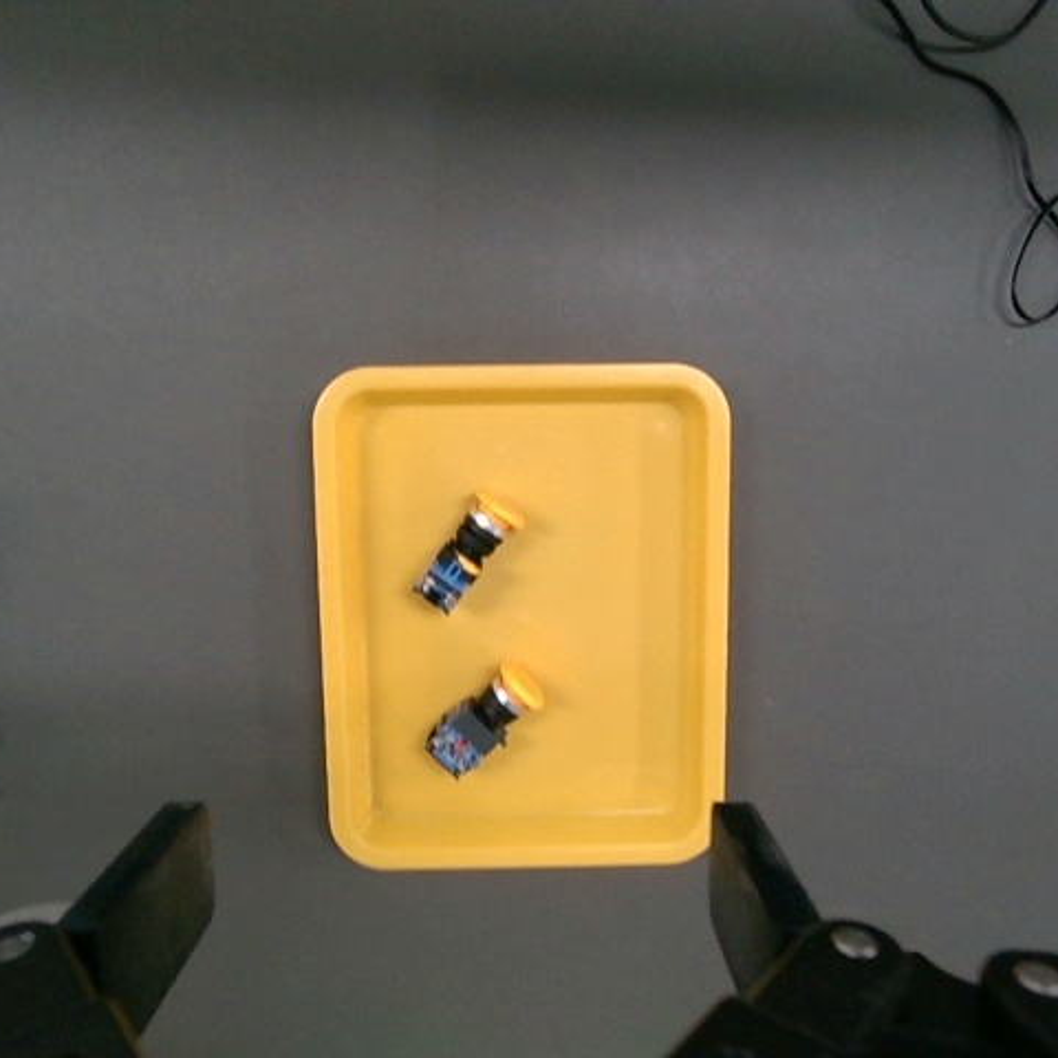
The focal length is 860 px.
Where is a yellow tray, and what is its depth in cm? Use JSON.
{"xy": [605, 596], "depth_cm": 58.4}
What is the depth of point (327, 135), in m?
0.556
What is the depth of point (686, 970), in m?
0.612
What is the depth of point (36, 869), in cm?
60.2
